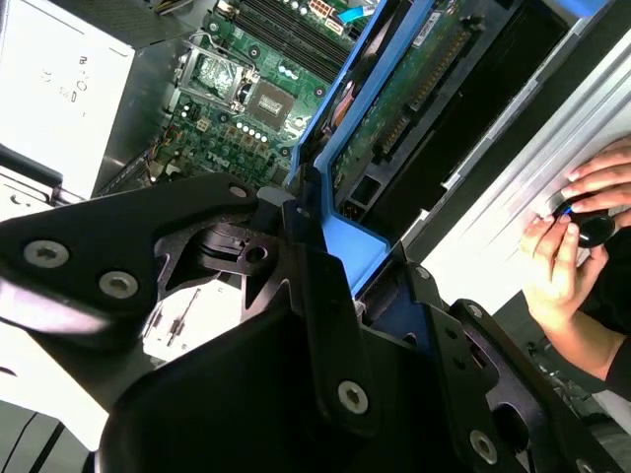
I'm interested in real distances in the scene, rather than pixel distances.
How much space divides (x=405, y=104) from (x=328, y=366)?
0.286ft

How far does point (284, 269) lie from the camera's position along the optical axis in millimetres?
98

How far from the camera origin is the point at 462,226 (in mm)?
505

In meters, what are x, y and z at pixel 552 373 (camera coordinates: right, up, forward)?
(1.073, -0.628, 1.736)

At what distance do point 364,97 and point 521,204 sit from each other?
41.3 cm

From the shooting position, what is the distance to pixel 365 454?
6.5cm

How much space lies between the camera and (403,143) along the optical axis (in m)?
0.127

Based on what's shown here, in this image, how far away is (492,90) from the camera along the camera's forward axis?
11.4cm

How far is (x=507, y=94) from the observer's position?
114mm

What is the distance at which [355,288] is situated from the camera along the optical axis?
0.463 feet

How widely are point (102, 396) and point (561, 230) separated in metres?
0.516

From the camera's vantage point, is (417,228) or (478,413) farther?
(417,228)

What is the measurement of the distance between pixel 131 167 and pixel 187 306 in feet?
0.816

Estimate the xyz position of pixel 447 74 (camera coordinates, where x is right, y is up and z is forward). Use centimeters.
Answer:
(4.0, 4.8, 11.6)

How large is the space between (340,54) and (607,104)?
0.993 ft

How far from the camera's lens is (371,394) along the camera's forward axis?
2.70 inches

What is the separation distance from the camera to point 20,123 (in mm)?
279

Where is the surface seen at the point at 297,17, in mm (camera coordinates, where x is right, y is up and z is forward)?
(-16, 203, 361)

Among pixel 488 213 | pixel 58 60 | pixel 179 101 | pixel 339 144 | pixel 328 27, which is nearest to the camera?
pixel 339 144

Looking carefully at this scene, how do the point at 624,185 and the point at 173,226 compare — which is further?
the point at 624,185

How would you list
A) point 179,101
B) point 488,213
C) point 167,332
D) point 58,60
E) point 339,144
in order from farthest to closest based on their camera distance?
point 167,332 → point 488,213 → point 179,101 → point 58,60 → point 339,144

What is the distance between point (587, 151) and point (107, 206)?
52.5 cm

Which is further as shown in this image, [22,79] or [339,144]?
[22,79]
